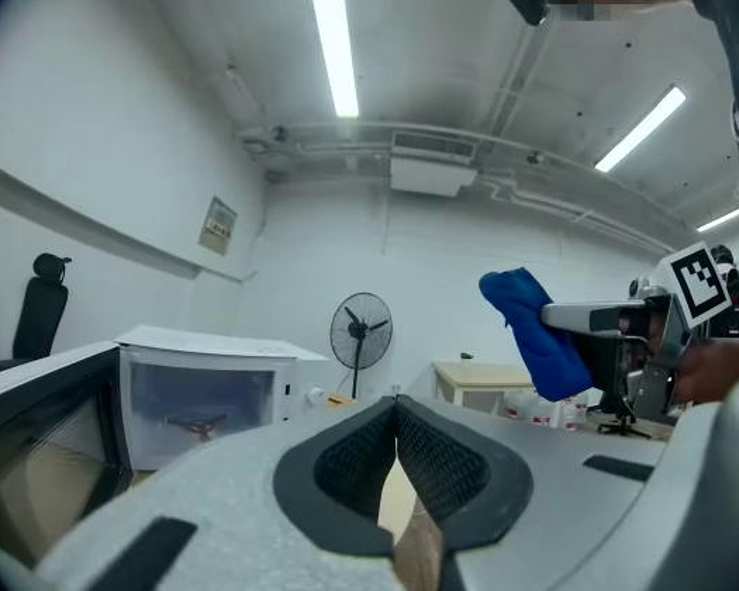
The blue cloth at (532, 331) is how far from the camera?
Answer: 0.18 meters.
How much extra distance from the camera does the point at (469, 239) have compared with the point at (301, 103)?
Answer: 0.76 meters.
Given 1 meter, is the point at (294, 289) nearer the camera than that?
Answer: No.
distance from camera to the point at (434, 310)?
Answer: 2.43 meters.
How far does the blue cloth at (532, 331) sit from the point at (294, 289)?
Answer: 2.67 meters.
